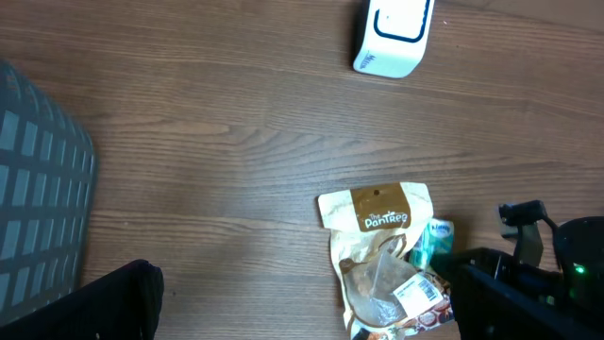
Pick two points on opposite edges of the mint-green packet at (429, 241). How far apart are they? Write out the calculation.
Real size ≈ 4.4 cm
Edge pixels: (420, 236), (446, 252)
Apparent size = √((446 - 420)² + (252 - 236)²) = 31 px
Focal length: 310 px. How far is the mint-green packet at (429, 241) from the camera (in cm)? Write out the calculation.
Distance from the camera = focal length × real size / apparent size = 310 × 4.4 / 31 = 44.0 cm
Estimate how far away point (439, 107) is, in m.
0.482
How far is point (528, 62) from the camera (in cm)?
52.7
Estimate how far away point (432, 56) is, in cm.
49.3
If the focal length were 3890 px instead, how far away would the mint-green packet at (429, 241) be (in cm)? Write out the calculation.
Distance from the camera = focal length × real size / apparent size = 3890 × 4.4 / 31 = 552.1 cm
